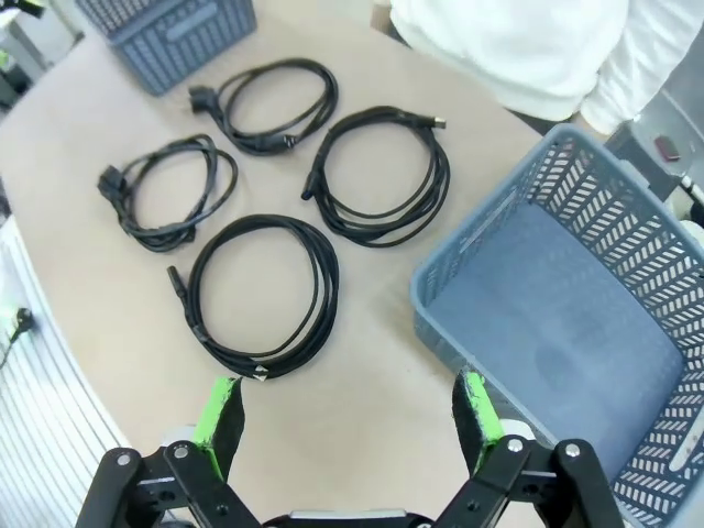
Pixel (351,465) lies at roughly 34.8cm from the camera.
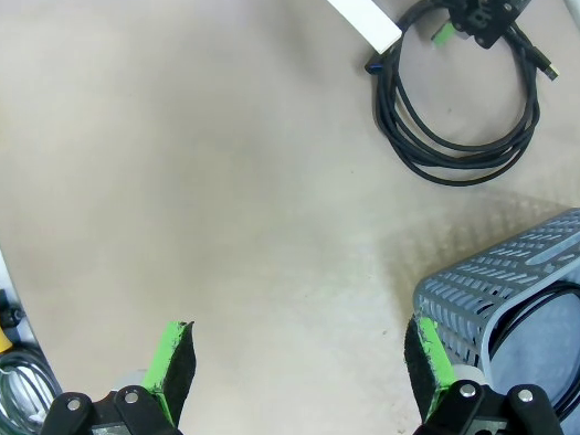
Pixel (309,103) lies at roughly 29.4cm from the camera.
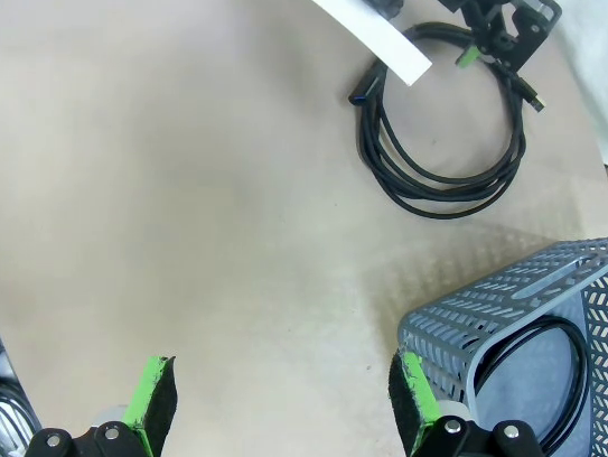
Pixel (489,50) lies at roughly 22.9cm from the camera.
